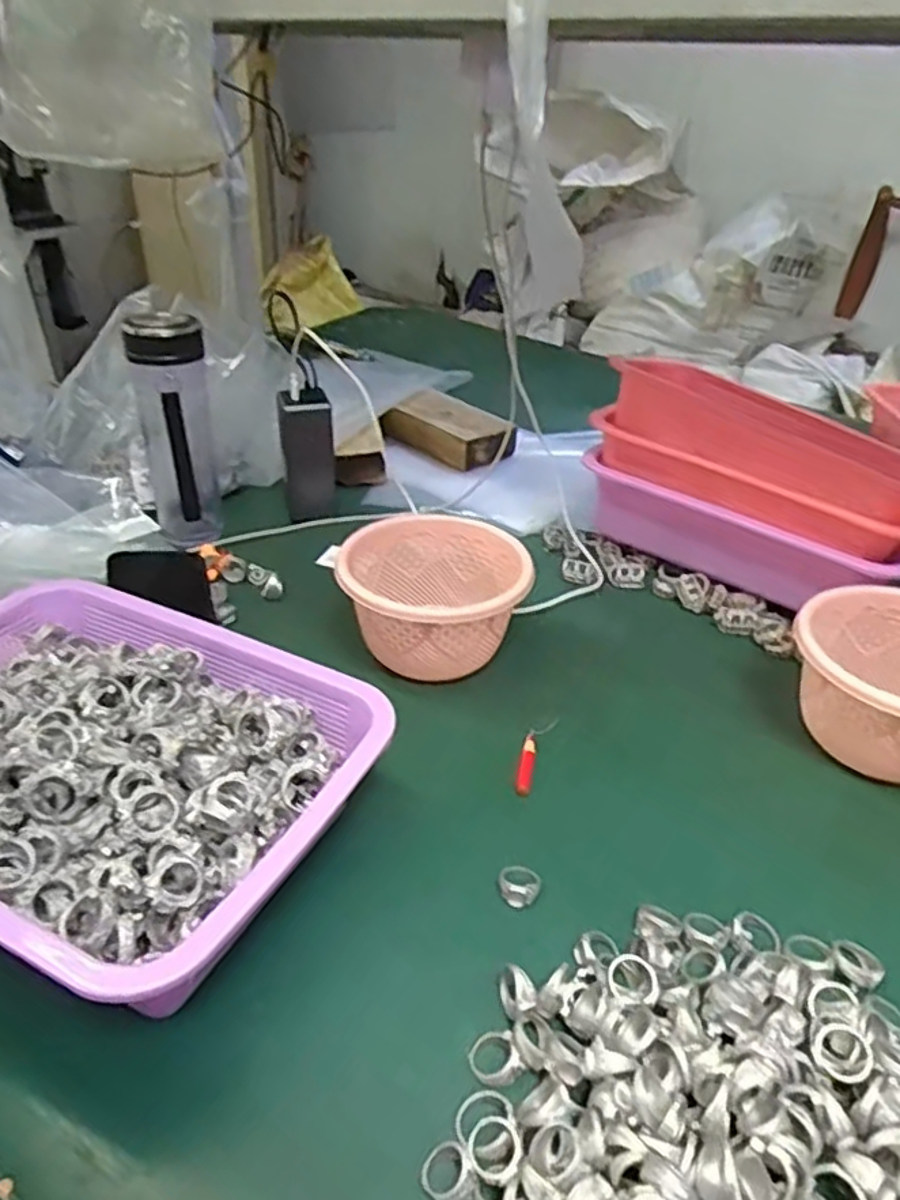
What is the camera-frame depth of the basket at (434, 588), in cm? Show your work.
Opposite edges: (334, 577), (534, 577)
Real size across the view: about 16.0 cm
Size in the image = 534 - 334 = 200 px
Focal length: about 780 px
Depth = focal length * real size / size in the image = 780 * 16.0 / 200 = 62.4 cm
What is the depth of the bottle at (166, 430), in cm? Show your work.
Opposite edges: (157, 312), (190, 548)
Real size across the view: about 22.2 cm
Size in the image = sqrt((190 - 157)^2 + (548 - 312)^2) = 238 px
Depth = focal length * real size / size in the image = 780 * 22.2 / 238 = 72.8 cm
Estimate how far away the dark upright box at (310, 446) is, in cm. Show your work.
Opposite edges: (304, 387), (313, 519)
Real size across the view: about 13.7 cm
Size in the image = sqrt((313 - 304)^2 + (519 - 387)^2) = 132 px
Depth = focal length * real size / size in the image = 780 * 13.7 / 132 = 81.0 cm
